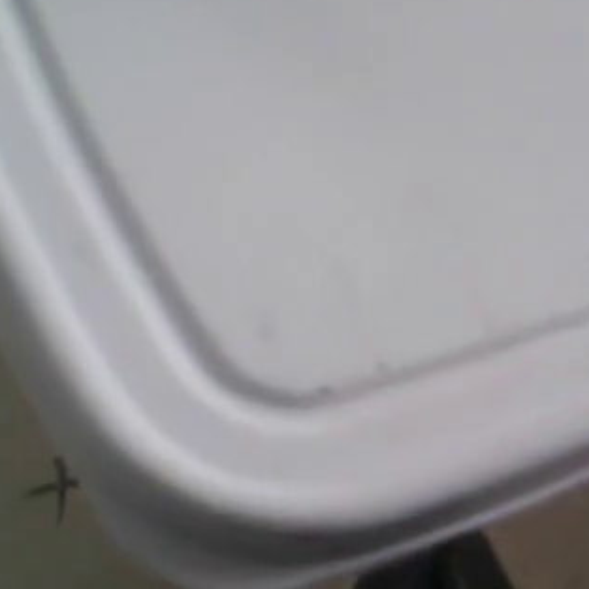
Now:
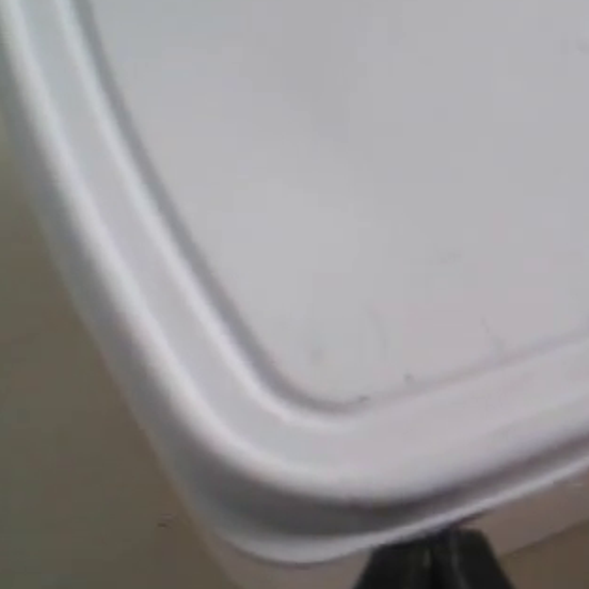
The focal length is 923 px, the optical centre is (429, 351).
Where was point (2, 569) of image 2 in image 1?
out of view
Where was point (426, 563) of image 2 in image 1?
on the gripper
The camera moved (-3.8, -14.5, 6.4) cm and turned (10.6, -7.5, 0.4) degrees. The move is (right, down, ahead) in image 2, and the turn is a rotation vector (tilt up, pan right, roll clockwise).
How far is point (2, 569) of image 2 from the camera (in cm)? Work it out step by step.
Same point in image 1: out of view, so can't triangulate
Depth ≈ 16.2 cm
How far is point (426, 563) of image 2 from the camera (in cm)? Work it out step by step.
Same point in image 1: it moves with the camera, so can't triangulate
Depth ≈ 10.4 cm
